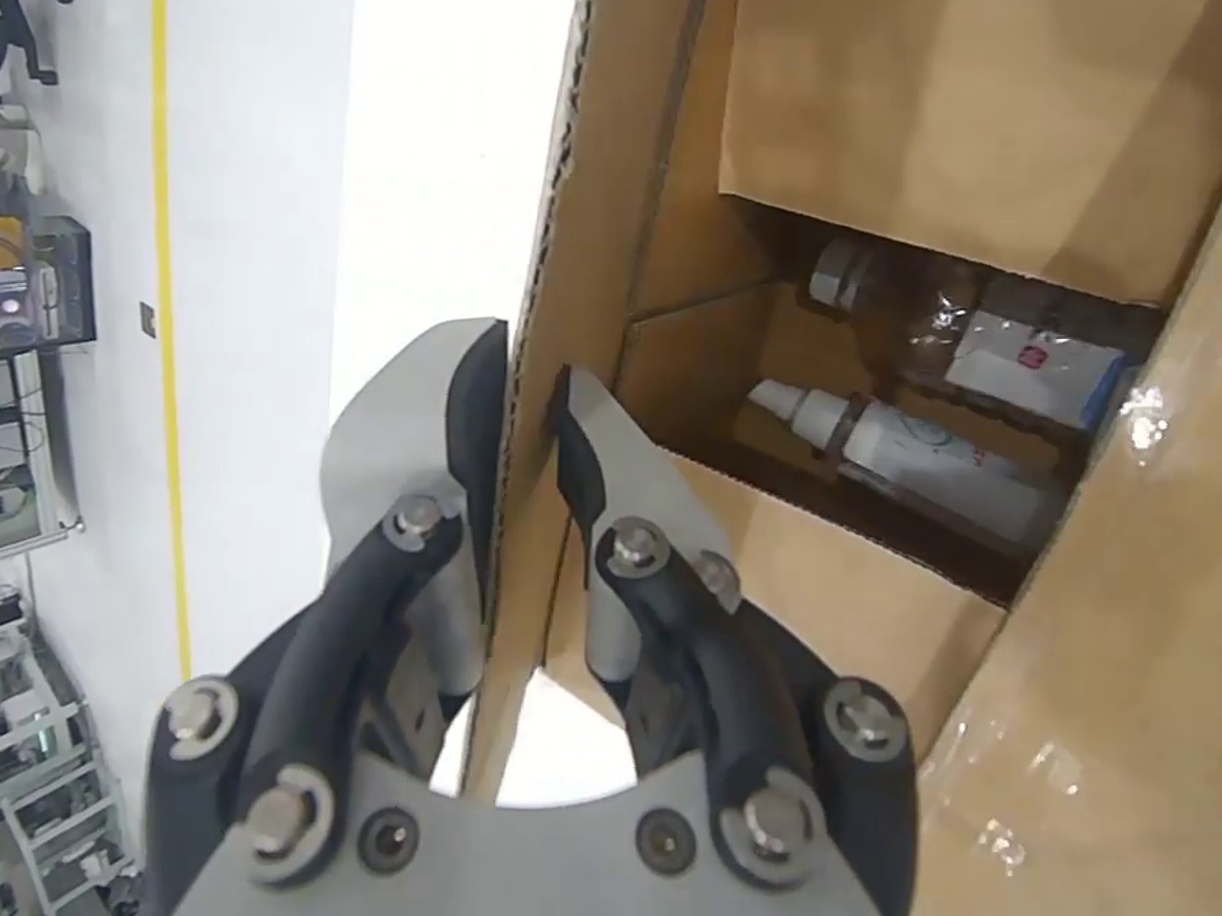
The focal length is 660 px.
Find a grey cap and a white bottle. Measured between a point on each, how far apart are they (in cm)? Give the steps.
Grey cap: pixel (848, 278), depth ≈ 28.6 cm
White bottle: pixel (915, 464), depth ≈ 27.7 cm
Gap in the image plane ≈ 8.5 cm
Depth gap = 28.6 − 27.7 = 0.9 cm
Total distance = √(gap in the image plane² + depth gap²) = √(8.5² + 0.9²) = 8.5 cm
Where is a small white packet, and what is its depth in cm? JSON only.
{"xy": [1028, 362], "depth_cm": 22.9}
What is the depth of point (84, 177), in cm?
231.0
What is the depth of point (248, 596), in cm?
220.1
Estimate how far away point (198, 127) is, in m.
1.78
